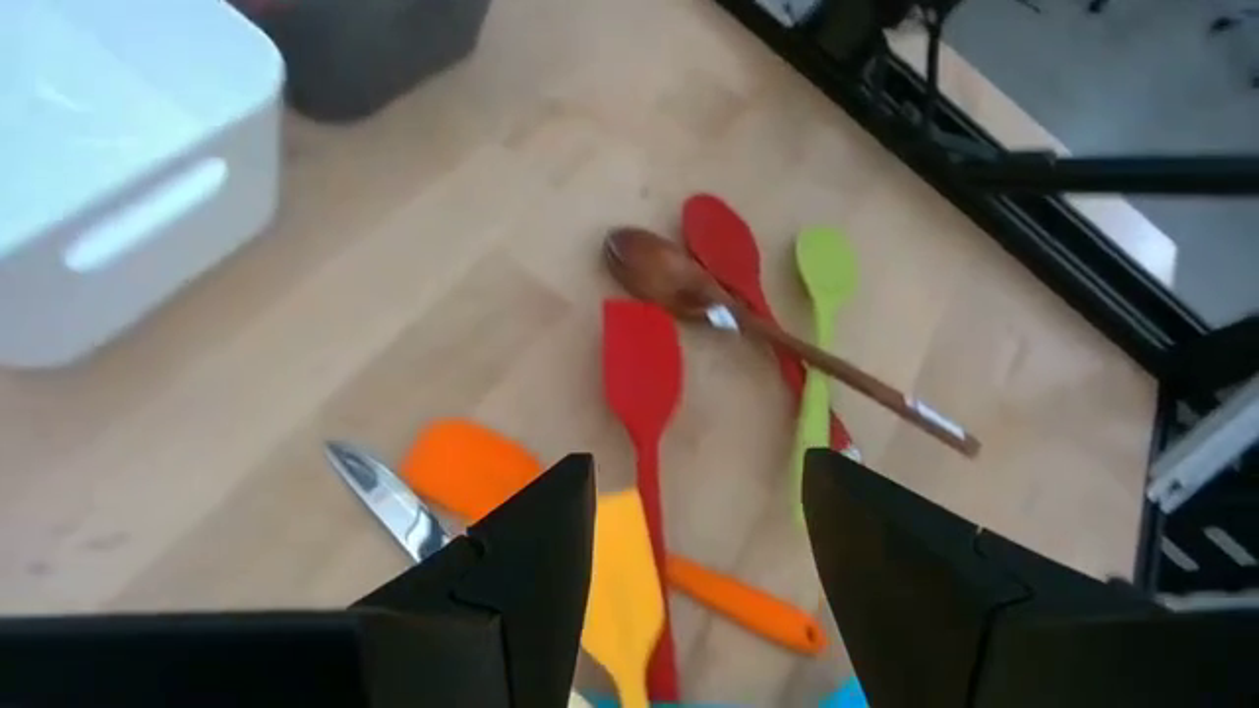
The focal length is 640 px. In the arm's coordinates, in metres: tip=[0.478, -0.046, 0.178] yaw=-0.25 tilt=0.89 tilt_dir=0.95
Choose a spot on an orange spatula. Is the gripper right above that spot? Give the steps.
Orange spatula: at (475, 469)
Spot straight below the gripper: (483, 586)
Offset right in the image ~ -0.010 m
Offset up in the image ~ 0.046 m
Image right, in the arm's axes = (cos(yaw), sin(yaw)) = (cos(-0.25), sin(-0.25)) = (0.969, -0.247)
Image up, in the arm's axes = (-sin(yaw), cos(yaw)) = (0.247, 0.969)
Move = offset right * image right + offset up * image up = -0.010 * (0.969, -0.247) + 0.046 * (0.247, 0.969) = (0.002, 0.047) m
Goal = tip + move = (0.478, -0.046) + (0.002, 0.047) = (0.480, 0.001) m
Distance to move = sqrt(0.002**2 + 0.047**2) = 0.047 m
Lined up (within 0.02 m)? 0.047 >= 0.02, so no
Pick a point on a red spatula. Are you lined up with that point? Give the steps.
Red spatula: at (644, 374)
Spot straight below the gripper: (483, 586)
Offset right in the image ~ 0.059 m
Offset up in the image ~ 0.093 m
Image right, in the arm's axes = (cos(yaw), sin(yaw)) = (cos(-0.25), sin(-0.25)) = (0.969, -0.247)
Image up, in the arm's axes = (-sin(yaw), cos(yaw)) = (0.247, 0.969)
Move = offset right * image right + offset up * image up = 0.059 * (0.969, -0.247) + 0.093 * (0.247, 0.969) = (0.080, 0.076) m
Goal = tip + move = (0.478, -0.046) + (0.080, 0.076) = (0.558, 0.030) m
Distance to move = sqrt(0.080**2 + 0.076**2) = 0.110 m
Lined up (within 0.02 m)? 0.110 >= 0.02, so no
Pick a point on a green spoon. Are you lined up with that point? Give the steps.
Green spoon: at (825, 278)
Spot straight below the gripper: (483, 586)
Offset right in the image ~ 0.176 m
Offset up in the image ~ 0.179 m
Image right, in the arm's axes = (cos(yaw), sin(yaw)) = (cos(-0.25), sin(-0.25)) = (0.969, -0.247)
Image up, in the arm's axes = (-sin(yaw), cos(yaw)) = (0.247, 0.969)
Move = offset right * image right + offset up * image up = 0.176 * (0.969, -0.247) + 0.179 * (0.247, 0.969) = (0.215, 0.130) m
Goal = tip + move = (0.478, -0.046) + (0.215, 0.130) = (0.693, 0.084) m
Distance to move = sqrt(0.215**2 + 0.130**2) = 0.251 m
Lined up (within 0.02 m)? 0.251 >= 0.02, so no
